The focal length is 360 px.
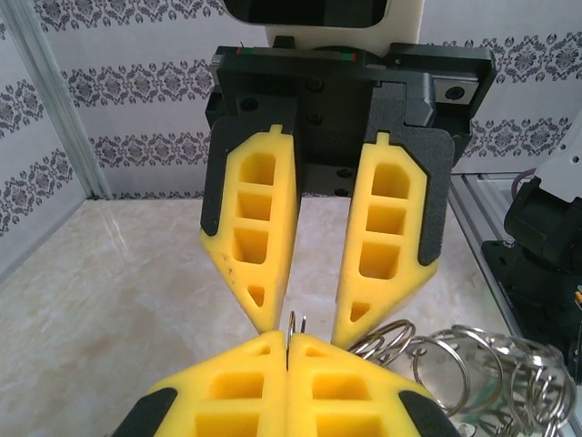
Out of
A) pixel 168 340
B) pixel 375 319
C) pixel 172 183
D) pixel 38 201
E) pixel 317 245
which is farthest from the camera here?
pixel 172 183

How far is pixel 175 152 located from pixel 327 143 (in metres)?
0.653

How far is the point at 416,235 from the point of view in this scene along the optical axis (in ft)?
0.336

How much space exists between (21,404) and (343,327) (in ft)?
1.442

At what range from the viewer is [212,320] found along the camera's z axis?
0.450 m

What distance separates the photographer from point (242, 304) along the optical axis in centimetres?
10.5

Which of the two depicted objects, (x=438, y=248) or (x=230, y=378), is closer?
(x=230, y=378)

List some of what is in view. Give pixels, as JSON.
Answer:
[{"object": "keyring", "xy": [292, 320]}]

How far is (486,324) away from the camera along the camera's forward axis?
1.339ft

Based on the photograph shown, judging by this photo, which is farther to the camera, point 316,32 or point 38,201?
point 38,201

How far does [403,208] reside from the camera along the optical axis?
10.3 cm

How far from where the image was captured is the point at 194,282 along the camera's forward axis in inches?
20.09

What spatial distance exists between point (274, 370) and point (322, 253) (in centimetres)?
47.0

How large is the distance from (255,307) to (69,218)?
71.1 cm

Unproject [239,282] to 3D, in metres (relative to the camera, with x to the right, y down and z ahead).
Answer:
(-0.013, 0.018, 0.105)

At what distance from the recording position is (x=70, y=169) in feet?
2.440

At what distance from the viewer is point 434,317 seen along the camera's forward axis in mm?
423

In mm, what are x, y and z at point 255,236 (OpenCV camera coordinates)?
(-9, 4, 110)
